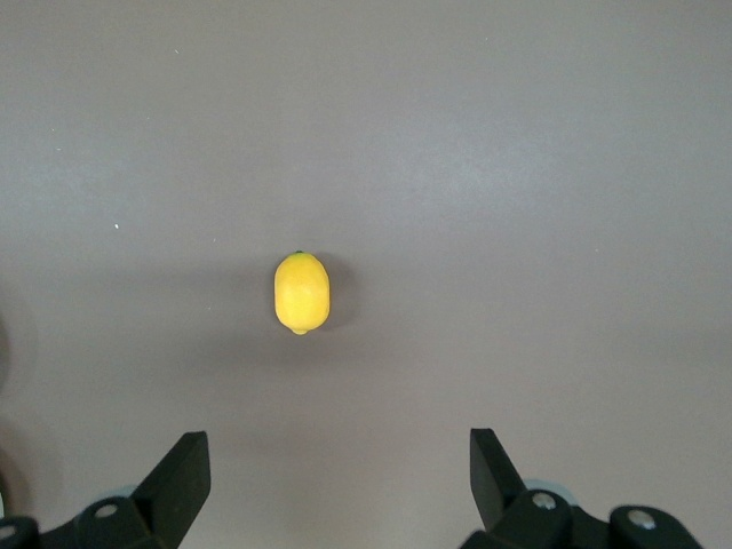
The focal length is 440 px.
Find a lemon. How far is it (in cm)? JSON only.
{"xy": [301, 277], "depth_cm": 46.3}
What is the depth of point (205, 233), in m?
0.52
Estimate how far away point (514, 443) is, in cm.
54.2
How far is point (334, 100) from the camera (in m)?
0.49
